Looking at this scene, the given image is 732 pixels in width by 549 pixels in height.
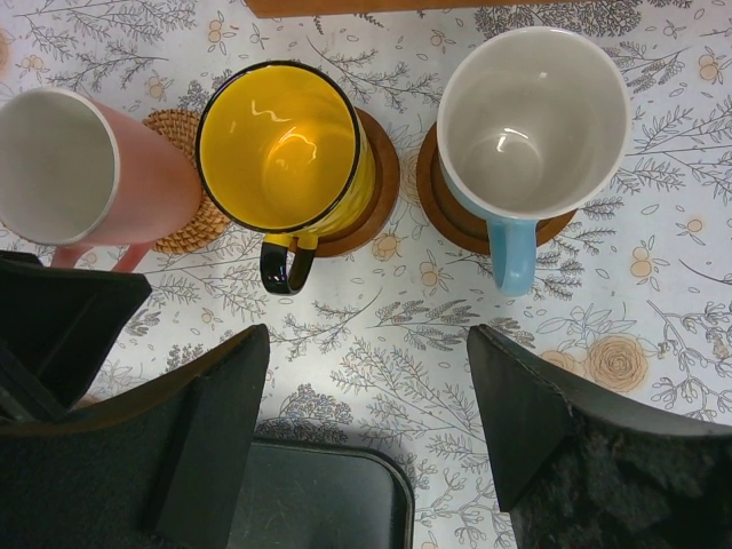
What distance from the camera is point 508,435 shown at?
10.9cm

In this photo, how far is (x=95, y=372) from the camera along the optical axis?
0.20m

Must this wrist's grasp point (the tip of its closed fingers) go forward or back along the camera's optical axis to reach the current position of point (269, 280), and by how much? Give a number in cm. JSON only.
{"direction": "forward", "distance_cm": 9.3}

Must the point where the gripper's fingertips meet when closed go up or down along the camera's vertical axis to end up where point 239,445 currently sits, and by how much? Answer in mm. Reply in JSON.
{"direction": "down", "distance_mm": 25}

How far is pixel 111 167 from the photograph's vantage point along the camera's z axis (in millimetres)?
291

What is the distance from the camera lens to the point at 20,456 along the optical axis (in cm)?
4.7

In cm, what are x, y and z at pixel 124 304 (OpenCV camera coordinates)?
(-12.0, 1.2, 21.6)

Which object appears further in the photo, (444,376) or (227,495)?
(444,376)

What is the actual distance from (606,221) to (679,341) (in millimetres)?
92

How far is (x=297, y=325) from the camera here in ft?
1.07

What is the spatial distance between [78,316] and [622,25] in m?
0.35

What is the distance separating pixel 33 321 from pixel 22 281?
17 millimetres

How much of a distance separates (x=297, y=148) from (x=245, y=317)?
0.13m

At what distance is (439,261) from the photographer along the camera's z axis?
0.31 meters

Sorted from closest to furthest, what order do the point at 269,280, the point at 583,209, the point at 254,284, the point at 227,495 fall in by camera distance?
the point at 227,495 < the point at 269,280 < the point at 583,209 < the point at 254,284

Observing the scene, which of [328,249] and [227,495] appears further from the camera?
[328,249]

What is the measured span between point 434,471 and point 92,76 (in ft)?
1.30

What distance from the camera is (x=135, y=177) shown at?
0.782 feet

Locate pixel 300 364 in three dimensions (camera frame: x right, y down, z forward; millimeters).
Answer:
(-51, 62, 329)

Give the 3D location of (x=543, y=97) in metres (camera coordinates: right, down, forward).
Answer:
(0.091, -0.095, 0.233)

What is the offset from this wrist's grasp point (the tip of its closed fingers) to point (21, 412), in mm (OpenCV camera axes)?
(-131, 32, 18)

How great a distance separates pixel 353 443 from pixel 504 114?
0.24m

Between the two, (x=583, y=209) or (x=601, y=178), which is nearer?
(x=601, y=178)

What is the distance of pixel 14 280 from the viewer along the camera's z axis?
164 millimetres

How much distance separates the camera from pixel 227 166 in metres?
0.26

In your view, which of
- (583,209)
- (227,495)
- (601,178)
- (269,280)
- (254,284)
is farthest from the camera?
(254,284)

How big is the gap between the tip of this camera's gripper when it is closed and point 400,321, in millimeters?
169
